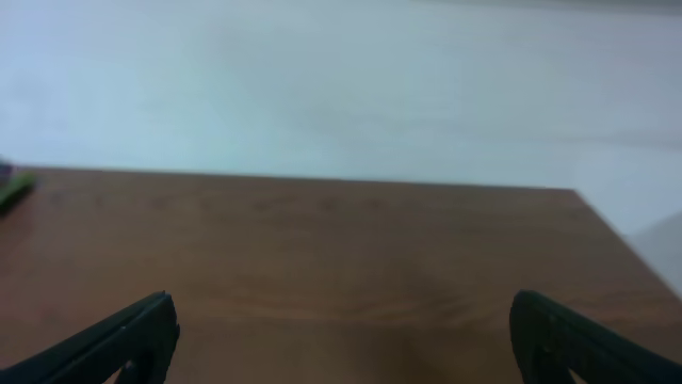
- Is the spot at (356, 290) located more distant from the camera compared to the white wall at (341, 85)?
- No
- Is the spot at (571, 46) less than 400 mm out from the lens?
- No
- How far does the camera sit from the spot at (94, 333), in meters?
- Roughly 0.070 m.
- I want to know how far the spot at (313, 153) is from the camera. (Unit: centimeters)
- Maybe 73.6 cm.
